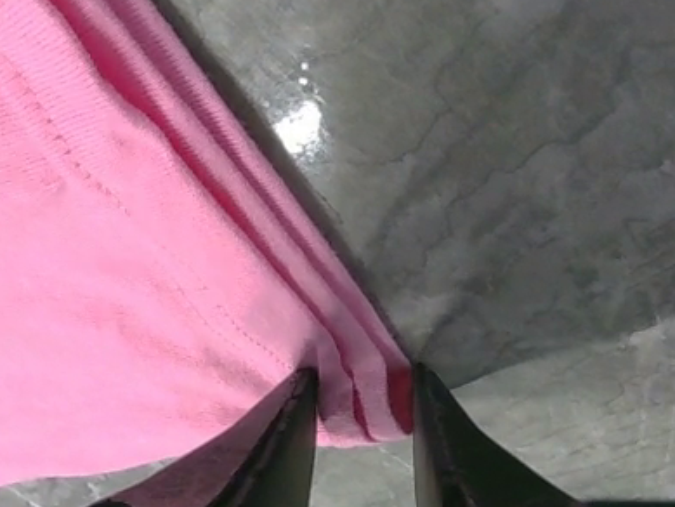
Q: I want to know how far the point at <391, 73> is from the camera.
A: ~0.098 m
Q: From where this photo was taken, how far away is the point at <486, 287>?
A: ~0.123 m
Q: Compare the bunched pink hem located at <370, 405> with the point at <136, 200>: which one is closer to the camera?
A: The point at <136, 200>
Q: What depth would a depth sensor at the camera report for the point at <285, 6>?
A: ~0.094 m
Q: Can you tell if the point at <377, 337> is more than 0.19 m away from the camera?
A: No
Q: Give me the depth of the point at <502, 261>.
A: ~0.118 m
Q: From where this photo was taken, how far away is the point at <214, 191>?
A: ~0.119 m
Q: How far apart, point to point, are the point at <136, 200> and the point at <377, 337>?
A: ~0.052 m
